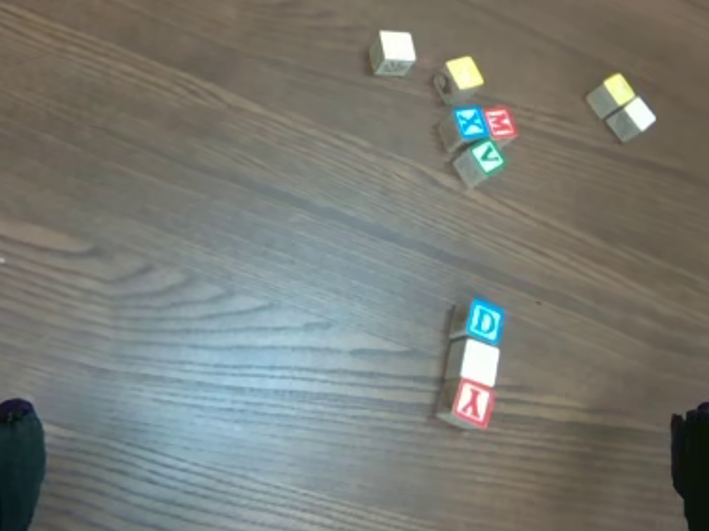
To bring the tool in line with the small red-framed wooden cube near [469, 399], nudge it right.
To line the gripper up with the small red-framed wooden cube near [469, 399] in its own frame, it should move 3 in to the right and 10 in down.
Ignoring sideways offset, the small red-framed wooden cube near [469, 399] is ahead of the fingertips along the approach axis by 11 in.
